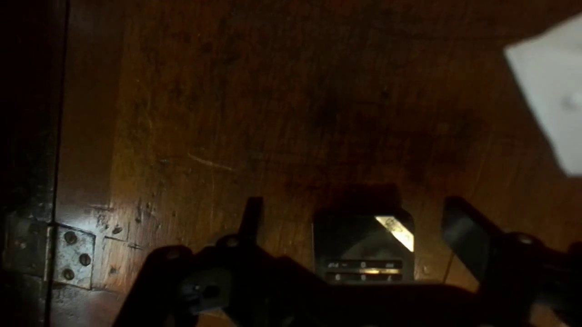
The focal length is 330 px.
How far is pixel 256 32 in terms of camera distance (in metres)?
0.20

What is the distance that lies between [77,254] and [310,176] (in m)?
0.17

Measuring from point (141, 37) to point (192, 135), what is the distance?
6.7cm

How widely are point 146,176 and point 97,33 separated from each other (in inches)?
3.73

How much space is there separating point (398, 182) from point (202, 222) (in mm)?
127

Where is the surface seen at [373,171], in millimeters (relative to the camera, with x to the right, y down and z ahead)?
(48, 4, 199)

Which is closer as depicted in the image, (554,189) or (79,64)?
(554,189)

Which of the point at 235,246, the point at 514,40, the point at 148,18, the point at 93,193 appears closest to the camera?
the point at 235,246

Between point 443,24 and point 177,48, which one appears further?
point 177,48

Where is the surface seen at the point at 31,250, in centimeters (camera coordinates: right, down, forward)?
(-18.6, 6.1, 23.8)

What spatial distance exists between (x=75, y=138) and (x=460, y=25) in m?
0.25

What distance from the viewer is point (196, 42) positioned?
20.3cm

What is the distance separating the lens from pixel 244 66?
20.1 centimetres

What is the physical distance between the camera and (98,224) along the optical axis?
0.23m

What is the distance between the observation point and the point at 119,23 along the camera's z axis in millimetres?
207

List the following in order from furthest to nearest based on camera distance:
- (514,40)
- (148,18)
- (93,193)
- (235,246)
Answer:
(93,193), (148,18), (514,40), (235,246)

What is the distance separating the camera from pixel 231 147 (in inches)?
8.23

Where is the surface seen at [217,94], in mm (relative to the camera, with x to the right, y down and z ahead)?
(-46, -44, 206)

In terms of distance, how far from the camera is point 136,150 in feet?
0.71

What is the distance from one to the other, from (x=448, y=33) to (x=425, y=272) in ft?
0.46

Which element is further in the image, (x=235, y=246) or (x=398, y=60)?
(x=398, y=60)

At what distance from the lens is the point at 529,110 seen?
7.23 inches

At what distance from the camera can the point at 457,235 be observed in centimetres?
14.6
